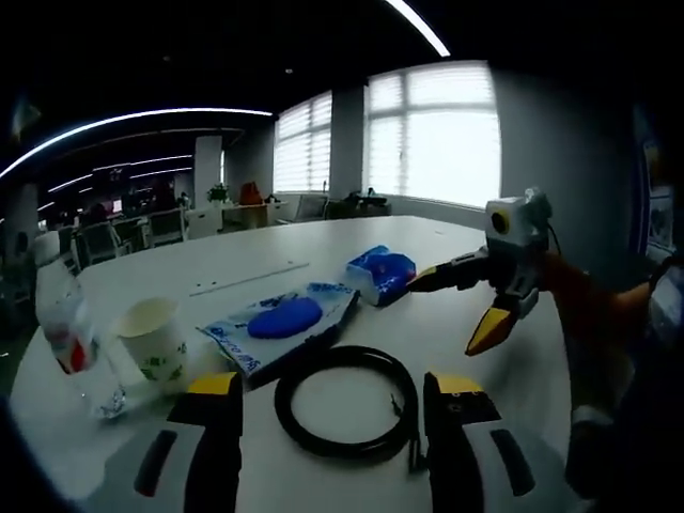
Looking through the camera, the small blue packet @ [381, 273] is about 0.38m away.
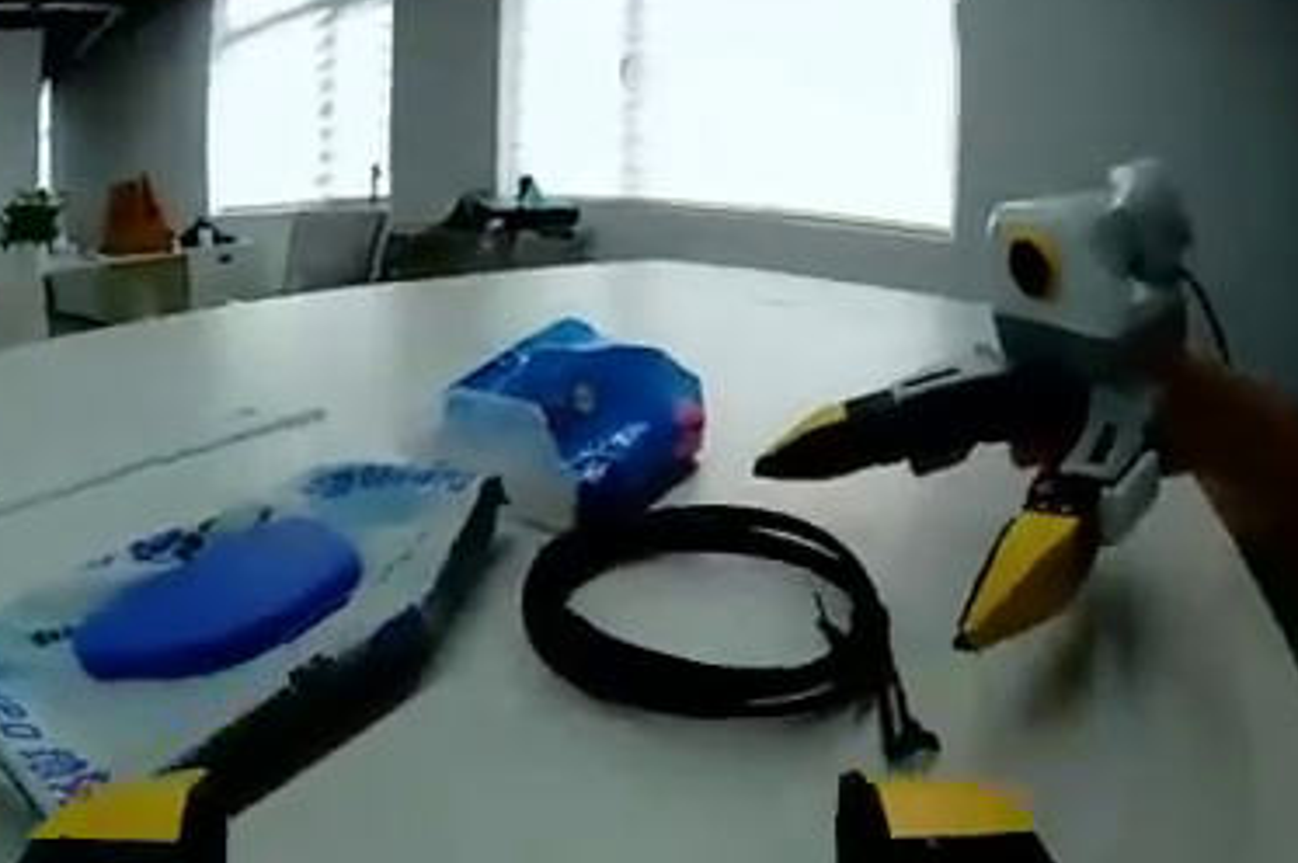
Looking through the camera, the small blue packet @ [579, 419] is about 0.34m away.
